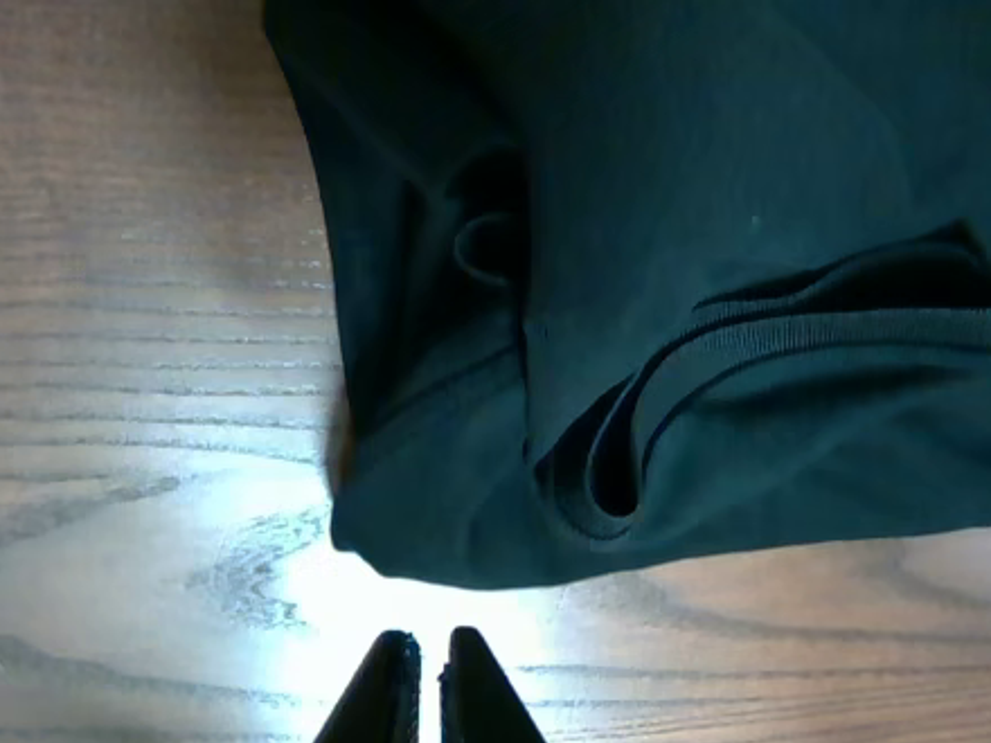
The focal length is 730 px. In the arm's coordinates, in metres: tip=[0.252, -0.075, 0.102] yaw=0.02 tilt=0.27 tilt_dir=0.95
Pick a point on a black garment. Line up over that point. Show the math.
Black garment: at (733, 224)
Where the gripper would land: (354, 463)
Error right in the picture: about 0.084 m
Error up in the picture: about 0.057 m
Picture right, in the arm's axes = (cos(yaw), sin(yaw)) = (cos(0.02), sin(0.02)) = (1.000, 0.020)
Picture up, in the arm's axes = (-sin(yaw), cos(yaw)) = (-0.020, 1.000)
Move = error right * picture right + error up * picture up = 0.084 * (1.000, 0.020) + 0.057 * (-0.020, 1.000) = (0.083, 0.059) m
Goal = tip + move = (0.252, -0.075) + (0.083, 0.059) = (0.335, -0.016) m
Length of the move = sqrt(0.083^2 + 0.059^2) = 0.102 m
Lined up to begin with (within 0.02 m)? 0.102 >= 0.02, so no
